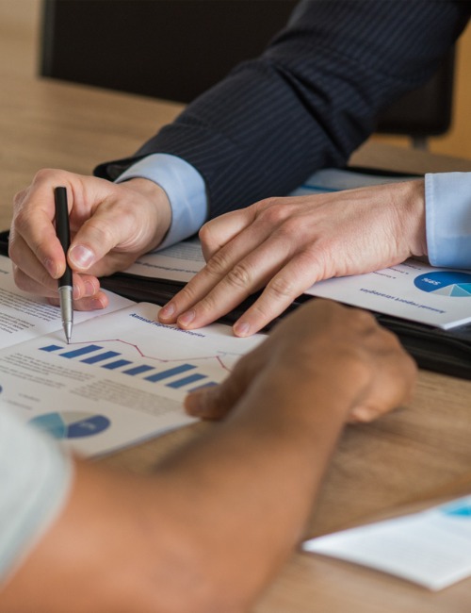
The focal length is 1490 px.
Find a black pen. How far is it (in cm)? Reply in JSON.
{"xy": [65, 245], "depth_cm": 101.2}
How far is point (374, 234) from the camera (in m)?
1.03
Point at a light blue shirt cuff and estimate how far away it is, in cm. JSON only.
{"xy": [176, 192], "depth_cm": 116.6}
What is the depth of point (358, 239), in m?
1.02
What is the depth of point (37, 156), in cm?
142.7
